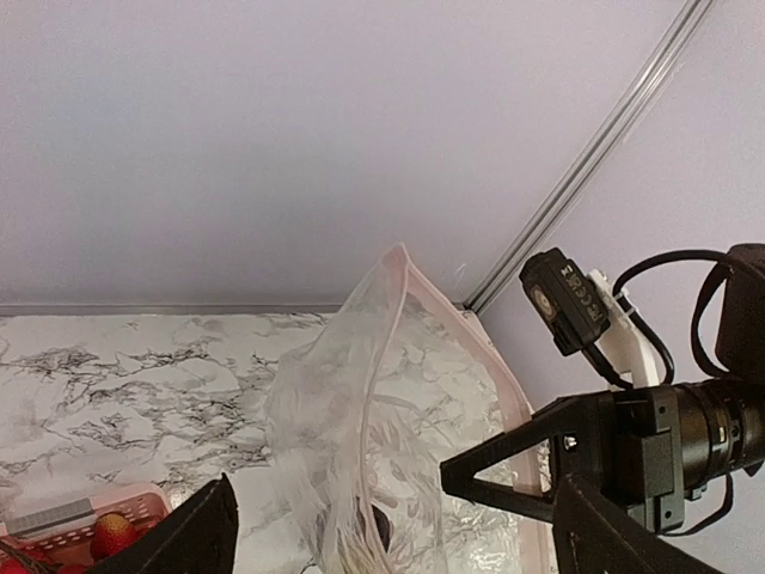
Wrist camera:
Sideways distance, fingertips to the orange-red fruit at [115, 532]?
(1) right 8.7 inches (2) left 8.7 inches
2

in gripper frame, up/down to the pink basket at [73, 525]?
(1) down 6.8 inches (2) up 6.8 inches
1

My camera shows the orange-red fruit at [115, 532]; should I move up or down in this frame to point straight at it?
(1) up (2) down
2

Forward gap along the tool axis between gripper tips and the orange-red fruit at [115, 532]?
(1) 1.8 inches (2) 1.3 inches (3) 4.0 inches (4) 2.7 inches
4

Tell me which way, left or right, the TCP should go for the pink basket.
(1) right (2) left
2

